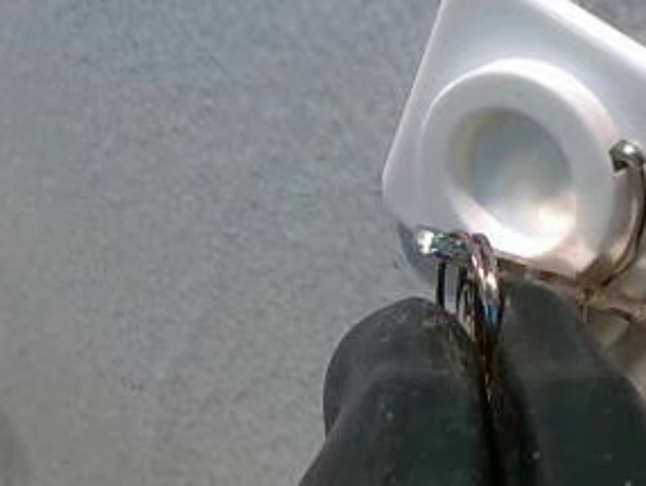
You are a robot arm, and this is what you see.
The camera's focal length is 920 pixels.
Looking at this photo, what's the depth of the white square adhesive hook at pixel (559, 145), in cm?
~11.5 centimeters
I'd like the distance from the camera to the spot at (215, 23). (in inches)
~6.2 inches
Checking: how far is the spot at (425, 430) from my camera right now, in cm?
~7.0 centimeters
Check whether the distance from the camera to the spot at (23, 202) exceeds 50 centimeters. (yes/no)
no
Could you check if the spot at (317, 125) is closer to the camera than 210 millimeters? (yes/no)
yes
